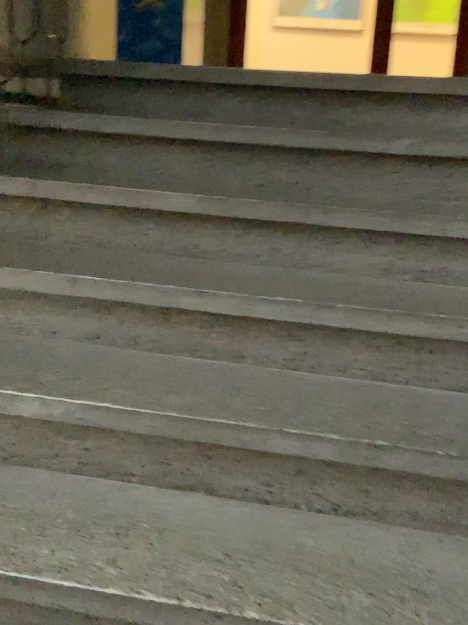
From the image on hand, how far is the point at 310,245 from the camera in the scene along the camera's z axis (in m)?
1.96

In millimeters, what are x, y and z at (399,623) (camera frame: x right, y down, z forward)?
(230, 431, 1168)

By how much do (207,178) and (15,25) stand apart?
1.63 m

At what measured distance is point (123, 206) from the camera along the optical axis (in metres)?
2.15

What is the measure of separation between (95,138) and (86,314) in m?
0.76

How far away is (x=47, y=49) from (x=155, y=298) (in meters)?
2.41

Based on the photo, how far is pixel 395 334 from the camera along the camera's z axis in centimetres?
168

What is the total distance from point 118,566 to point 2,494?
1.04 feet

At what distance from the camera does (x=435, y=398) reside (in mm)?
1518

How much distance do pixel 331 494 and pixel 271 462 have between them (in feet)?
0.39

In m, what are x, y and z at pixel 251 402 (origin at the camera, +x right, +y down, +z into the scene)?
(0.03, 0.16, 1.52)

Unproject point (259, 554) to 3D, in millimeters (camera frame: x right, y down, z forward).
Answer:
(40, 381, 1332)

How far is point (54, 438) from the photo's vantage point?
1.58 metres

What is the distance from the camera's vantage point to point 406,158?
217cm

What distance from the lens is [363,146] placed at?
2187mm

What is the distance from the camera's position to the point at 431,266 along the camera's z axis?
6.21ft

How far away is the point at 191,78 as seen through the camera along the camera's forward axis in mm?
2687
